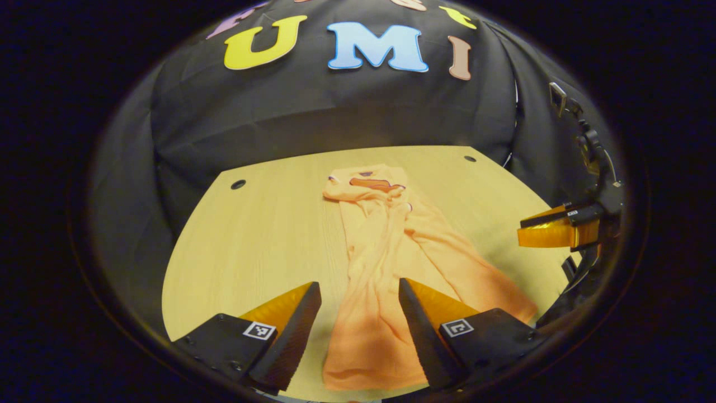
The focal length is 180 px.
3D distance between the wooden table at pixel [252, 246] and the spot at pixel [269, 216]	9.3 cm
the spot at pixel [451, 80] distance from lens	52.9 cm
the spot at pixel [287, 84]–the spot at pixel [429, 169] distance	60.4 cm
